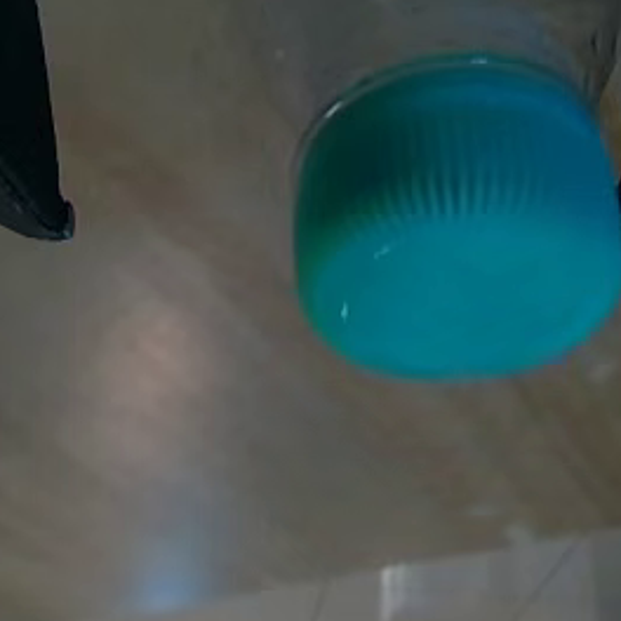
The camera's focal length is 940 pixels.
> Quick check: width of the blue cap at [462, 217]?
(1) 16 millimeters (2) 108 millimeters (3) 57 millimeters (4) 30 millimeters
(4) 30 millimeters
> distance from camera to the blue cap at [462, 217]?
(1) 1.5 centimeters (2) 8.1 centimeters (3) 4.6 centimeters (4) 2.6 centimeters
(2) 8.1 centimeters
